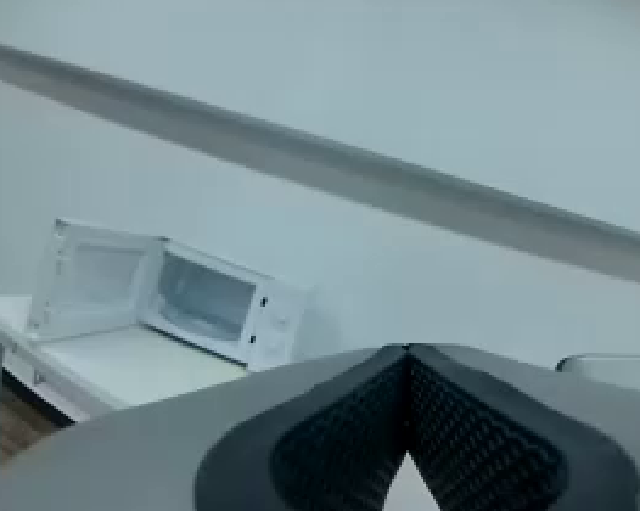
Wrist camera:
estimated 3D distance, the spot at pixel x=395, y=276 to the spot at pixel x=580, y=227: 2.5 ft.
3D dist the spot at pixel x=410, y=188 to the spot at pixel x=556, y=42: 2.9 ft.
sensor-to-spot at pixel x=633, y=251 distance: 3.9 ft.
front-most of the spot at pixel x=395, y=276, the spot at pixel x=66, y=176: The spot at pixel x=395, y=276.
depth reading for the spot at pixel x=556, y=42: 3.7 ft.
